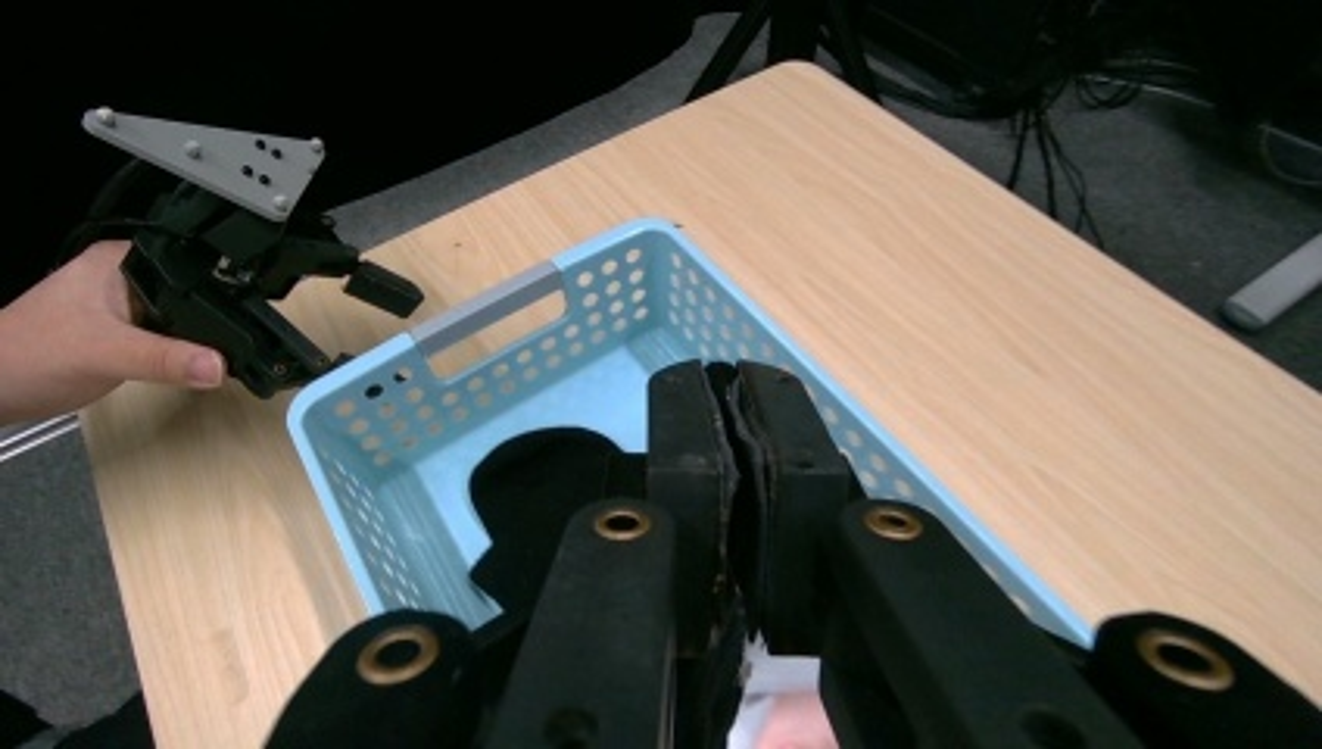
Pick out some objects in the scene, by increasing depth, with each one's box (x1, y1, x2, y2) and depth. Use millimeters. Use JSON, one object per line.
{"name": "black cloth item", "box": [471, 428, 624, 618], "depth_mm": 349}
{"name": "light blue plastic basket", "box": [287, 218, 1091, 643], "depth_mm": 354}

